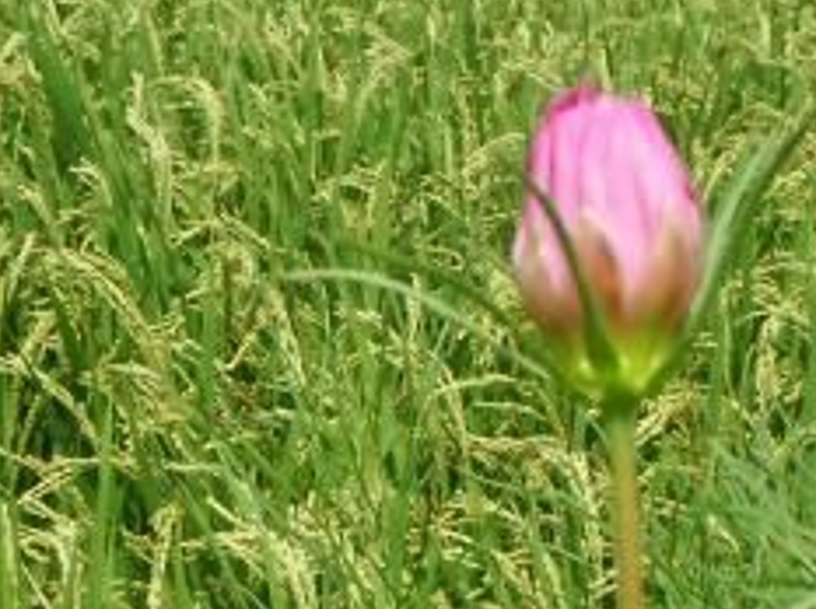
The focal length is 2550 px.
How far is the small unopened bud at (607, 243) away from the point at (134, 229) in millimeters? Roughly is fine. 49 mm
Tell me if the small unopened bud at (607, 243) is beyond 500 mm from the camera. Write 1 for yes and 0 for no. 0
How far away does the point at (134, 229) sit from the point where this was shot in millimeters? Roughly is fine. 244 mm
